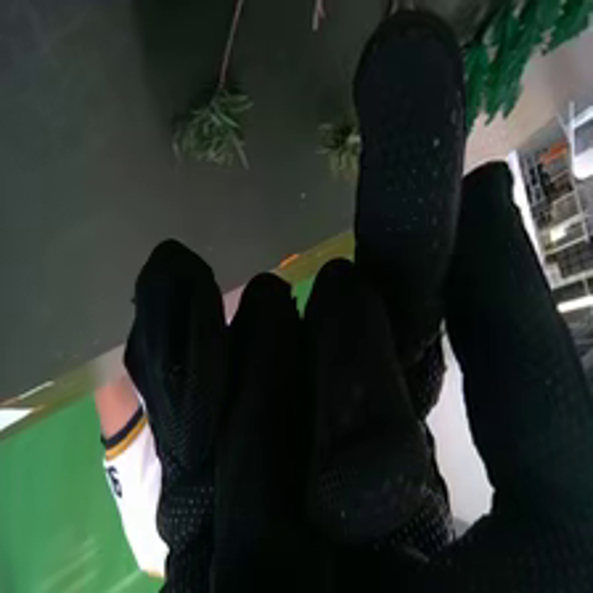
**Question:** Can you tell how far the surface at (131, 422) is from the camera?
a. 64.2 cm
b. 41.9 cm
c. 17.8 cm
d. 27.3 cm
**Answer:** a.

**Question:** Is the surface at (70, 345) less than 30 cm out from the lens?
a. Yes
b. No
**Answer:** a.

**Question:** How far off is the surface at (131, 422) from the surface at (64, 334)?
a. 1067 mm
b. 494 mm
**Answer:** b.

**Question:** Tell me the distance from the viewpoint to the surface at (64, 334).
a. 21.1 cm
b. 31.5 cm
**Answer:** a.

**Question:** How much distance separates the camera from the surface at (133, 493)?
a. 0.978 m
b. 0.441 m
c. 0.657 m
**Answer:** c.

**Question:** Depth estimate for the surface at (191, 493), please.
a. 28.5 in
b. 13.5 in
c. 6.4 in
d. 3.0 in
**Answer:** d.

